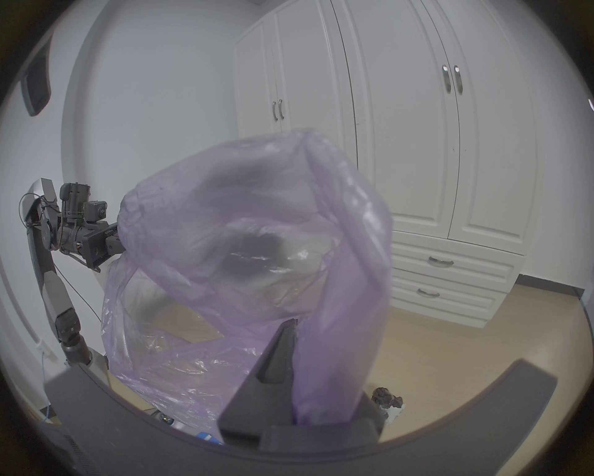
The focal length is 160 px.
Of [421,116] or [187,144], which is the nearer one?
[421,116]

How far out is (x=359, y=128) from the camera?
54.6 centimetres

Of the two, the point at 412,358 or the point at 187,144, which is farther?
the point at 187,144

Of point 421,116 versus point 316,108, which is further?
point 316,108

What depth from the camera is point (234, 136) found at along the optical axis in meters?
0.971

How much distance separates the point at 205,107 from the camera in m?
0.799

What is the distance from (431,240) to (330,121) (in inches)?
25.83

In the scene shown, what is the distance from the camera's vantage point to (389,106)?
439mm

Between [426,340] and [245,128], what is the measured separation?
5.142 feet

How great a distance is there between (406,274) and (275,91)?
1.150 meters

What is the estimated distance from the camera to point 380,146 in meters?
0.531

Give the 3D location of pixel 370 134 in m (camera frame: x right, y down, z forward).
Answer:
(0.291, -0.411, 0.532)

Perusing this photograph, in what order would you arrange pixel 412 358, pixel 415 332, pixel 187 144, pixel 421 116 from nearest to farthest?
pixel 421 116
pixel 412 358
pixel 415 332
pixel 187 144

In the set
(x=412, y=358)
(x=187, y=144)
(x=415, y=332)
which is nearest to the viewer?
(x=412, y=358)

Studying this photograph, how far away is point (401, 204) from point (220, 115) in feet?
4.001

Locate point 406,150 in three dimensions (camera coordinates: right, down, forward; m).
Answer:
(0.408, -0.328, 0.480)

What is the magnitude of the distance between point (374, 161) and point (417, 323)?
31.55 inches

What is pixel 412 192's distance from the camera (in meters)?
0.528

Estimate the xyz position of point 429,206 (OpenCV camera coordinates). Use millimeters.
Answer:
(512, -125, 504)

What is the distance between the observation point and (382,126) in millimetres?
493

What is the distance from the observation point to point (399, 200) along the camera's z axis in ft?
1.877

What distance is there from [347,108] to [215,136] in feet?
2.830

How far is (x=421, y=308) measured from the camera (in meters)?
0.665
